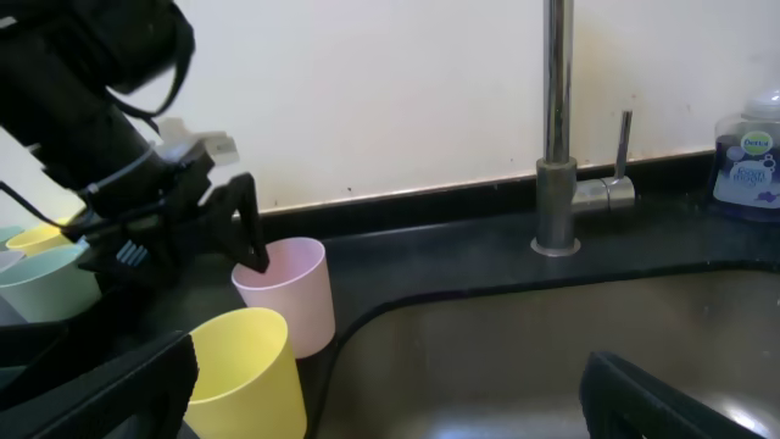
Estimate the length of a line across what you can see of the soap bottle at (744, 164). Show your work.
True size ~ 10.7 cm
Opposite edges: (744, 109), (744, 217)
Size in pixels = 217 - 109 = 108 px
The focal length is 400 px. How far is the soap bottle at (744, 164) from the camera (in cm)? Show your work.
Depth = focal length * true size / size in pixels = 400 * 10.7 / 108 = 39.6 cm
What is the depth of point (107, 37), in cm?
23.1
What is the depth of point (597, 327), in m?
0.37
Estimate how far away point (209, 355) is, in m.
0.26
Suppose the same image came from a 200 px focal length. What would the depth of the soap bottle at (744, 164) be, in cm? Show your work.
Depth = focal length * true size / size in pixels = 200 * 10.7 / 108 = 19.8 cm
